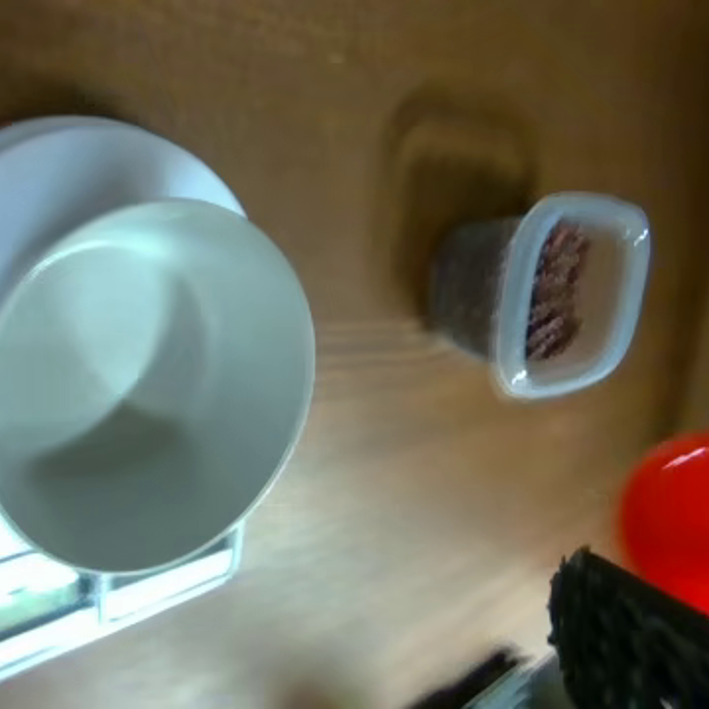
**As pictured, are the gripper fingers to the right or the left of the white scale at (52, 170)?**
Right

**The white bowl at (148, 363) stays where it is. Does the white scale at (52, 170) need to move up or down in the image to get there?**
Down

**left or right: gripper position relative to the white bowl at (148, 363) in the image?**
Right

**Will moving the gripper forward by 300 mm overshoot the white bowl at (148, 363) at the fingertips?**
Yes

